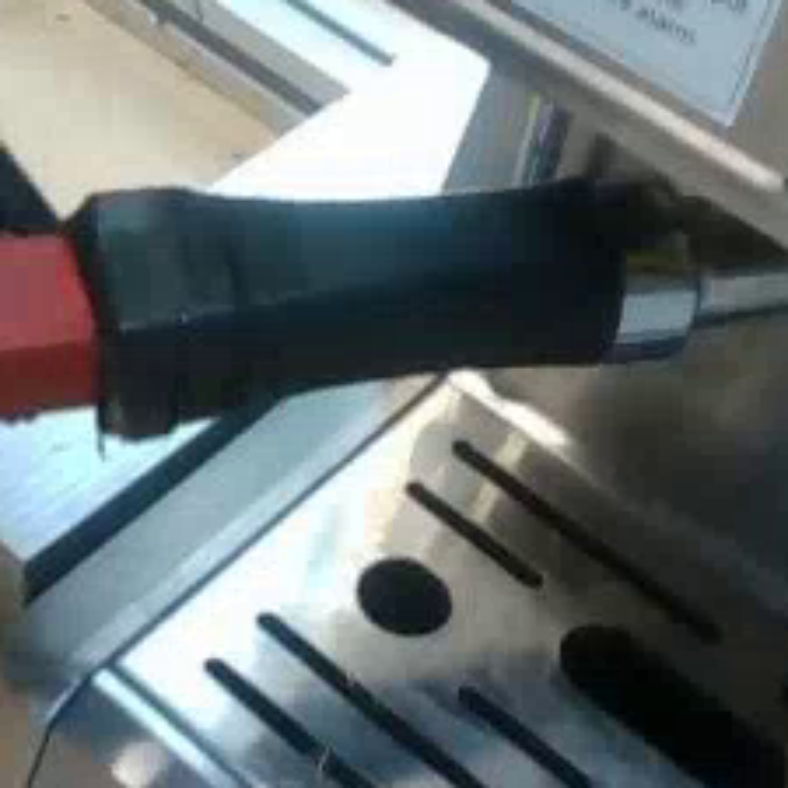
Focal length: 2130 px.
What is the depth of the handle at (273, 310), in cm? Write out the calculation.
Real size ≈ 3.0 cm
Opposite edges: (256, 201), (288, 398)
Size in pixels = √((288 − 256)² + (398 − 201)²) = 200 px
Depth = focal length × real size / size in pixels = 2130 × 3.0 / 200 = 31.9 cm
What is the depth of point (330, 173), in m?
0.506
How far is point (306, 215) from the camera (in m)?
0.319
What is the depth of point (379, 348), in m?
0.317
